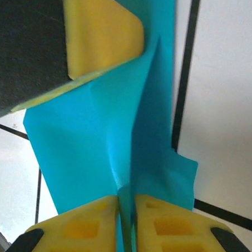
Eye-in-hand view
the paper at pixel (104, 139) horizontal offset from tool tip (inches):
left: 0.4
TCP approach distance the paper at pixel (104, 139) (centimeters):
3.4
